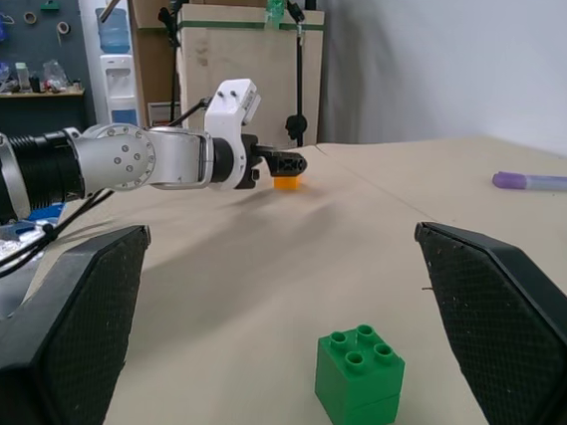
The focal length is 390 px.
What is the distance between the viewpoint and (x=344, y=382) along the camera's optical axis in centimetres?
18.7

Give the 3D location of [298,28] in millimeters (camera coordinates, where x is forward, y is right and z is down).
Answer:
(1118, 43, -532)

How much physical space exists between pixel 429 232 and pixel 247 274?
245 mm

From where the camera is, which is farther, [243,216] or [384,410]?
[243,216]

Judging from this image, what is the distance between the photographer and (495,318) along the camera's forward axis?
7.3 cm

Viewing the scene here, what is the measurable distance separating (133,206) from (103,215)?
0.035 m

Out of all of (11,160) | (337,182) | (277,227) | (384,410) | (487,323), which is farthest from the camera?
(337,182)

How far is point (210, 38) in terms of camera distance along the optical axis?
1.045 meters

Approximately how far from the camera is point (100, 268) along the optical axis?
7.3 centimetres

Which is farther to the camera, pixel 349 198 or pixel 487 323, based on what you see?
pixel 349 198

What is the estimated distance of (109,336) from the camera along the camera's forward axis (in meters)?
0.075

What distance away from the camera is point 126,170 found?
32.0 centimetres

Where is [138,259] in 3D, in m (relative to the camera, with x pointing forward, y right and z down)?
(0.094, -0.035, 0.011)

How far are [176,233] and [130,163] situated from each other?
99 millimetres

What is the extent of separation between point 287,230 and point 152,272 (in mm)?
143

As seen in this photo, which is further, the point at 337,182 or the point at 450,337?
the point at 337,182

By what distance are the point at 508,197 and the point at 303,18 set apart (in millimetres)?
834

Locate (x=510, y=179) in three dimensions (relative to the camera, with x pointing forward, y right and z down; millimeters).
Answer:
(543, 309, -45)

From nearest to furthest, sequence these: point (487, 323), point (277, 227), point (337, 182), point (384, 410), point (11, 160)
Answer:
1. point (487, 323)
2. point (384, 410)
3. point (11, 160)
4. point (277, 227)
5. point (337, 182)

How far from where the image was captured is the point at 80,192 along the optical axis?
306mm

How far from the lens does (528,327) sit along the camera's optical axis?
65mm

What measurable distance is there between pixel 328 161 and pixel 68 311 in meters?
0.601

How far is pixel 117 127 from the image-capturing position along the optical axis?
320mm
